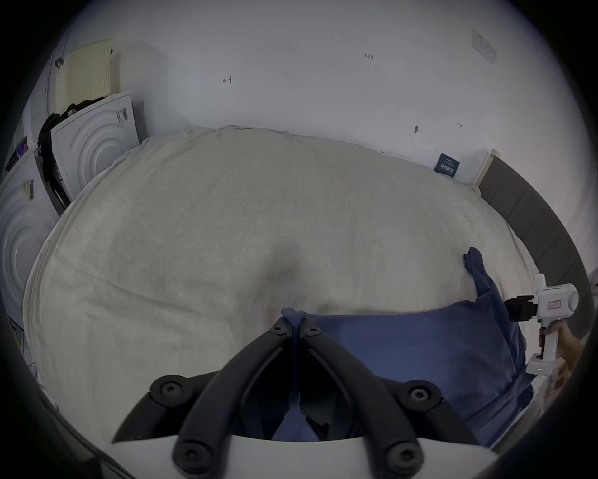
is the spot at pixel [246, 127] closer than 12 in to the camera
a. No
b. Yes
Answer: a
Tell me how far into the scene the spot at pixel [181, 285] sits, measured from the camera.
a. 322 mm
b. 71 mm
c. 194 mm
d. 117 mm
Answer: c
